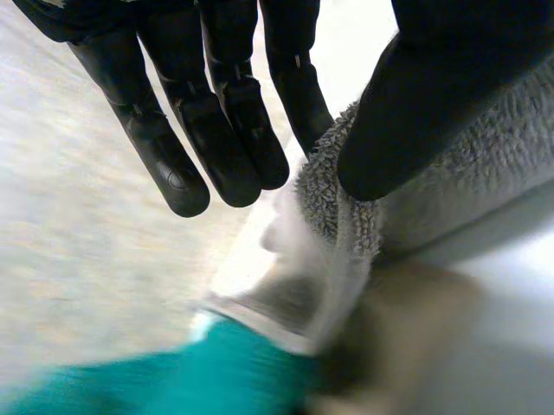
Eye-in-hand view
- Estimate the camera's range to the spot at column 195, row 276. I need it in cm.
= 50.7
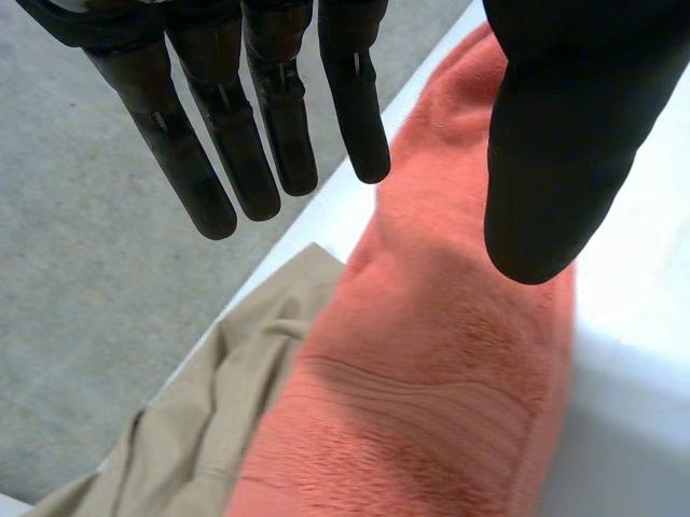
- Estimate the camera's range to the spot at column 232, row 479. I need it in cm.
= 23.0
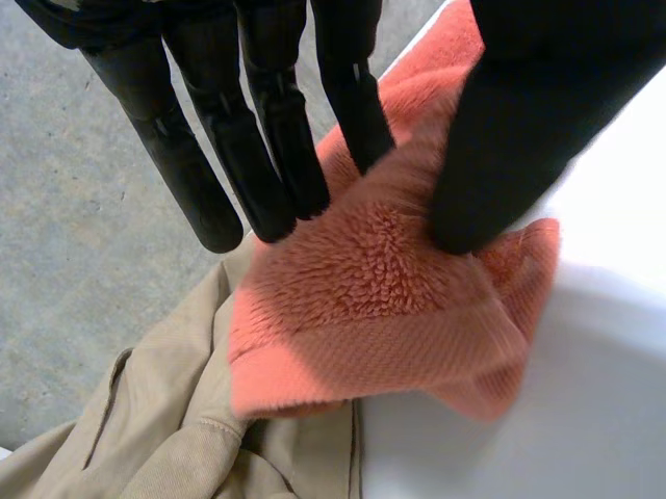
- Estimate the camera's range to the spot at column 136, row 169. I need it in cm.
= 51.1
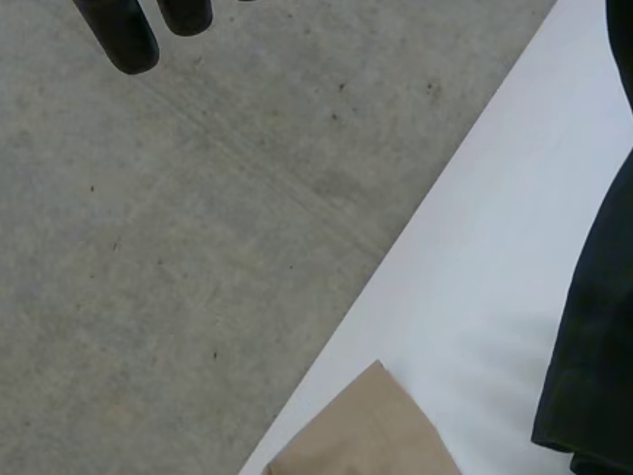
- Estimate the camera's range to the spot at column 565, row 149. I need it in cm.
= 45.6
